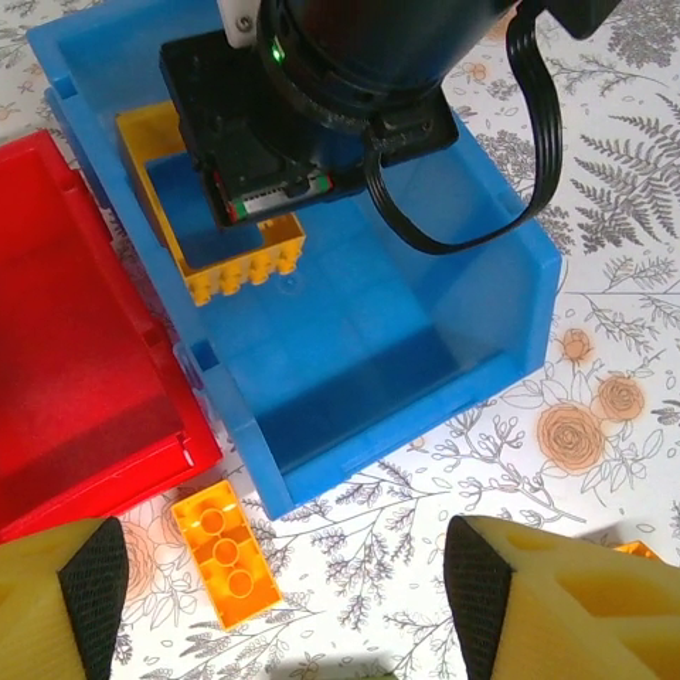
State which side of the image the red bin near column 2, row 369 should be moved toward to align with the gripper. Answer in JSON.
Answer: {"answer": "right"}
Can you tell me whether the gripper should move up or down in the image to get closer to the orange brick near column 225, row 550? Answer in JSON.
Answer: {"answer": "down"}
In which horizontal direction in the image should the gripper be moved to increase its clearance from the orange brick near column 225, row 550? Answer in JSON.
Answer: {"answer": "right"}
From the camera's view, compared with the red bin near column 2, row 369, is the blue bin near column 412, row 432 right or left? Answer in JSON.
Answer: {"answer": "right"}
Along the gripper's pointing axis, does a displacement of 0.06 m bring the fingertips beyond the plane level with the orange brick near column 225, row 550? Answer in JSON.
Answer: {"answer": false}
